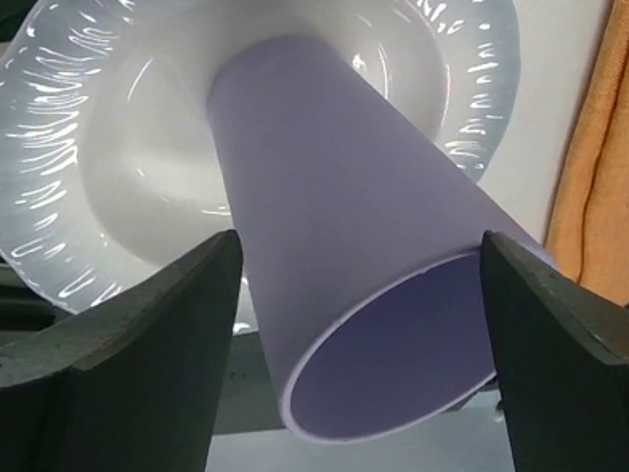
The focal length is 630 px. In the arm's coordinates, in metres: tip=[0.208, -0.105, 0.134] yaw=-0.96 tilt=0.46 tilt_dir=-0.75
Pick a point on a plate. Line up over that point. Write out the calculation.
Plate: at (95, 164)
Spot straight below the gripper: (205, 12)
Error right in the picture ~ -0.053 m
Error up in the picture ~ -0.044 m
Picture right, in the arm's axes = (cos(yaw), sin(yaw)) = (cos(-0.96), sin(-0.96)) = (0.574, -0.819)
Picture up, in the arm's axes = (-sin(yaw), cos(yaw)) = (0.819, 0.574)
Move = error right * picture right + error up * picture up = -0.053 * (0.574, -0.819) + (-0.044) * (0.819, 0.574) = (-0.066, 0.018) m
Goal = tip + move = (0.208, -0.105) + (-0.066, 0.018) = (0.142, -0.087) m
Distance to move = sqrt((-0.066)**2 + 0.018**2) = 0.068 m
Lined up before the move (within 0.02 m)? 0.068 >= 0.02, so no
